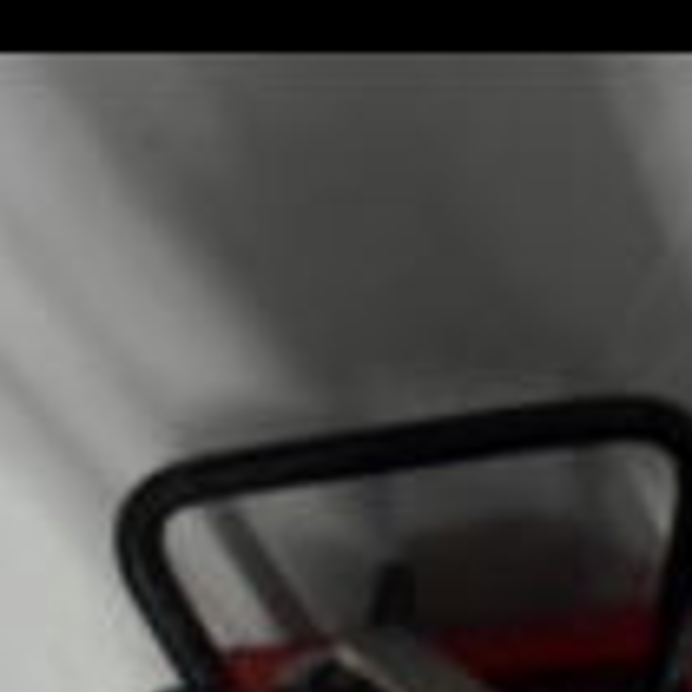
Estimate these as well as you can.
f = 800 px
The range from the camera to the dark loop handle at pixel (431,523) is 175 mm.
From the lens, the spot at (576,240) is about 154 mm away.
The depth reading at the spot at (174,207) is 160 mm.
